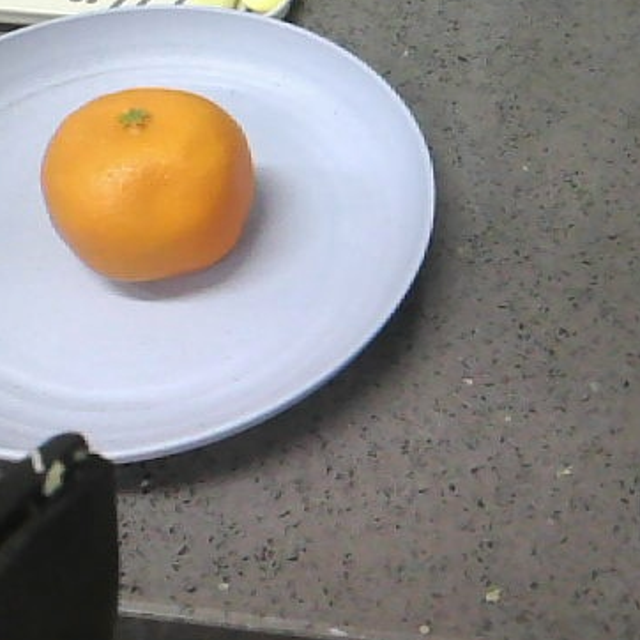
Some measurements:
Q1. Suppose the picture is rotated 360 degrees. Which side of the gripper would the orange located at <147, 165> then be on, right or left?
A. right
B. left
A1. B

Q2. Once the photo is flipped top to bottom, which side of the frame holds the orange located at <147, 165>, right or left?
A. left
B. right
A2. A

